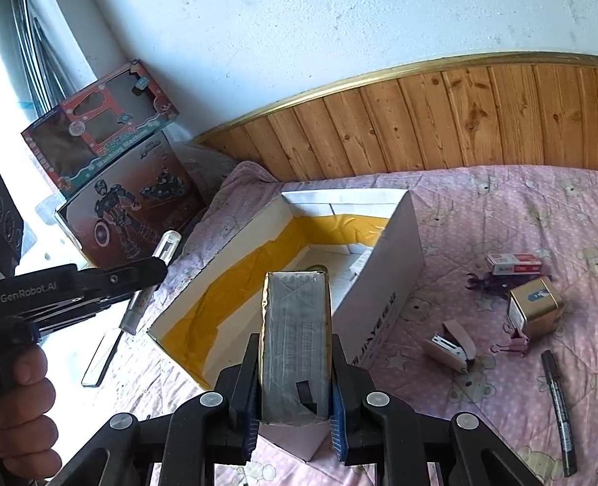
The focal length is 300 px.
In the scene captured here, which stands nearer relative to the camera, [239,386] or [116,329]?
[239,386]

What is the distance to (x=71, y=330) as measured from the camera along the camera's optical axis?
0.787m

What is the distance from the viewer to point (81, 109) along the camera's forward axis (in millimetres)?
677

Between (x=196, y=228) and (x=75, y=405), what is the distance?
1.894 ft

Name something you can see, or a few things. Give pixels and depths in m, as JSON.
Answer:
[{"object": "grey foil-wrapped rectangular block", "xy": [296, 334], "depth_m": 0.095}]

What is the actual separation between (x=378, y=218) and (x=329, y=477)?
32.2cm

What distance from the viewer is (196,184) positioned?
3.207 ft

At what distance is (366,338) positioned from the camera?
0.929ft

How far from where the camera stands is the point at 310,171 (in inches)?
31.39

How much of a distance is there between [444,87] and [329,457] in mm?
610

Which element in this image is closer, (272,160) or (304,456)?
(304,456)

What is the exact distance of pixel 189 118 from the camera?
902 mm

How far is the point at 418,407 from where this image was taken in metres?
0.246

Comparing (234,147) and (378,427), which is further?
(234,147)

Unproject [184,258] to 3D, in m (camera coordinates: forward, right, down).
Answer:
(0.758, -0.307, 0.039)

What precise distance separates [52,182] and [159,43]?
0.529 m

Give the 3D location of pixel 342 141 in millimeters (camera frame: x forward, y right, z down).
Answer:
(680, 105, -244)

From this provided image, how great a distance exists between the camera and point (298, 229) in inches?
20.49
